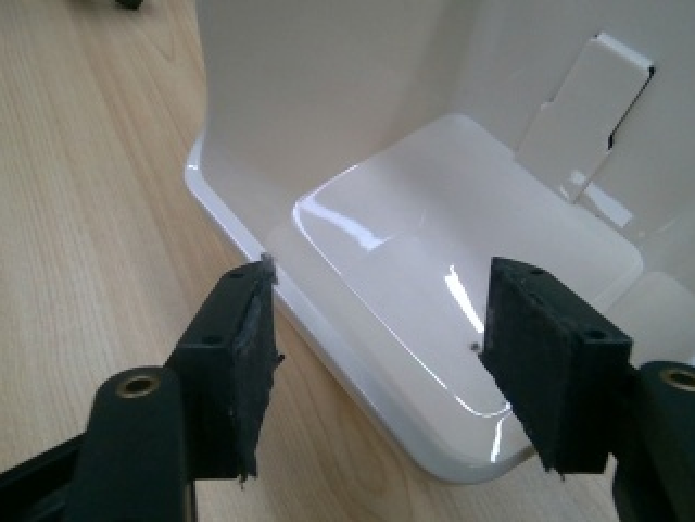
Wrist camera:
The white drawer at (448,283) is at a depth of 204 mm.
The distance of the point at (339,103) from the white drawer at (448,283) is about 91 mm.
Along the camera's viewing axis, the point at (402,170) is 235 mm out.
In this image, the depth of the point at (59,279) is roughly 192 mm.
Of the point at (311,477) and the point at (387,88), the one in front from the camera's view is the point at (311,477).
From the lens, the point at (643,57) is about 179 mm away.
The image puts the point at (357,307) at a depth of 195 mm.
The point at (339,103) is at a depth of 205 mm.
